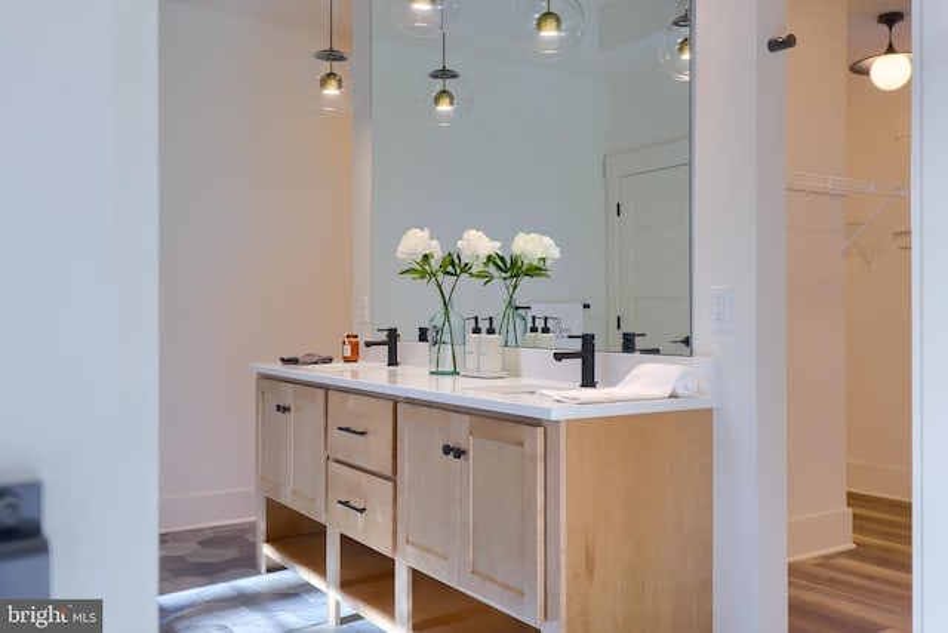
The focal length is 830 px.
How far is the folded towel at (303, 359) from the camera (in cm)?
336.7
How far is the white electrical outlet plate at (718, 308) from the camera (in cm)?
226.2
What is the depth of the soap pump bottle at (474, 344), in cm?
288.7
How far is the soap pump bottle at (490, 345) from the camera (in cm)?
283.0
